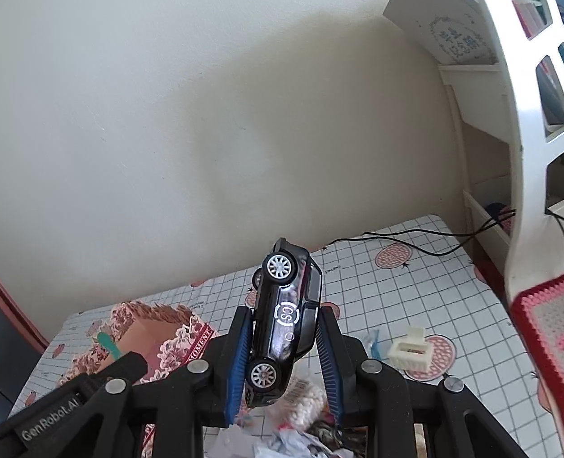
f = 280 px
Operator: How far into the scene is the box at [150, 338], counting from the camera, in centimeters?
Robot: 49.8 centimeters
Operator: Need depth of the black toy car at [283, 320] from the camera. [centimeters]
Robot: 10.4 centimeters
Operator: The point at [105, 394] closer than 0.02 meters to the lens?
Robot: No
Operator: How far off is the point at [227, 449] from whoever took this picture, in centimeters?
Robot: 24.1 centimeters
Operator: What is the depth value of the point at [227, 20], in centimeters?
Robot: 41.3 centimeters
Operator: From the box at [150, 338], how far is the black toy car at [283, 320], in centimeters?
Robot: 51.6 centimeters
